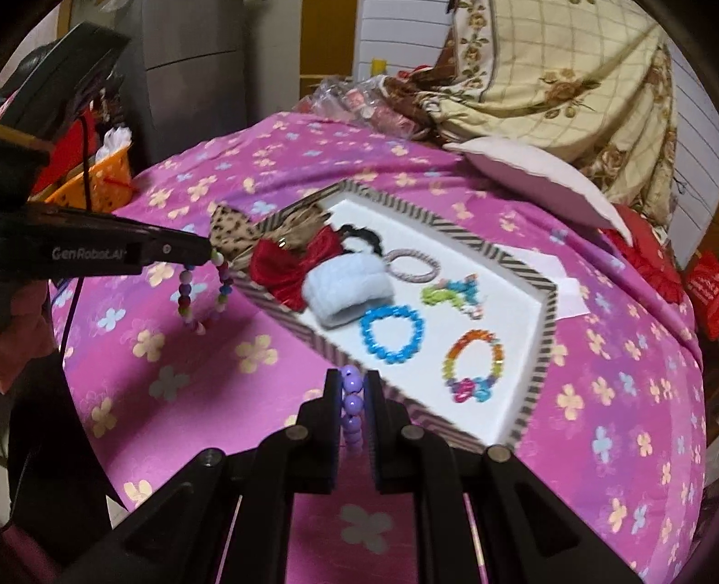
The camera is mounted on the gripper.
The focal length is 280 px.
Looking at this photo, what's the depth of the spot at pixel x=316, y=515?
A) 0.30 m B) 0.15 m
B)

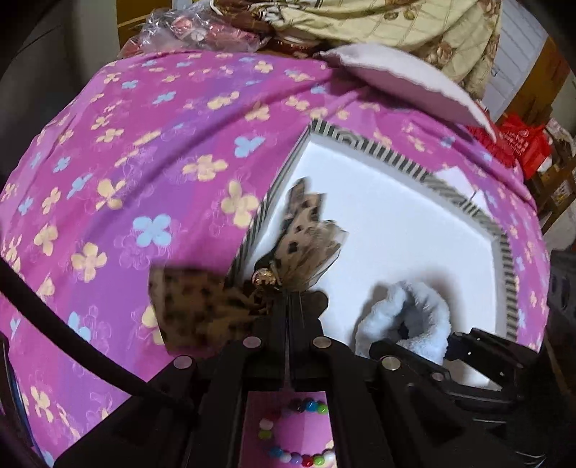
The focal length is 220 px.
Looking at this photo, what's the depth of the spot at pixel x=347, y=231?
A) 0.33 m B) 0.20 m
B)

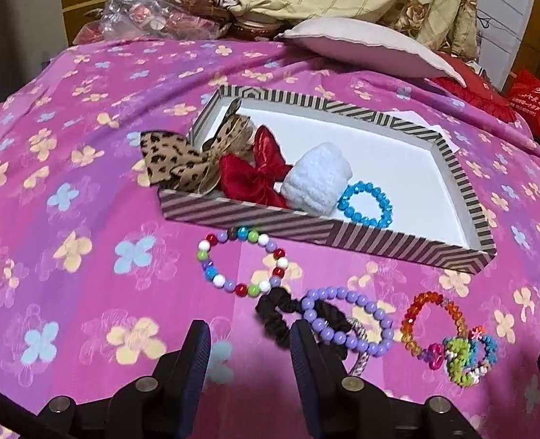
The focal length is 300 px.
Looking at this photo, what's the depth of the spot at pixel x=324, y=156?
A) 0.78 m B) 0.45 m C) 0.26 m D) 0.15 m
C)

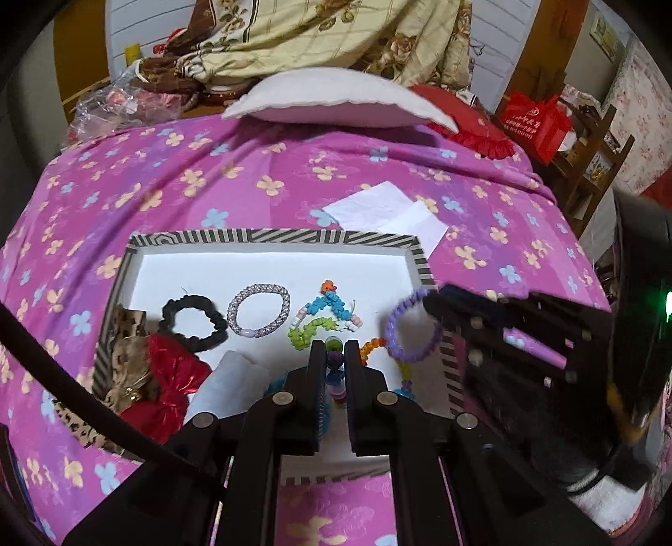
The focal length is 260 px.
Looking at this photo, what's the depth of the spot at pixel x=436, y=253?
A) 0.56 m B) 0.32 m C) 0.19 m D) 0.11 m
B)

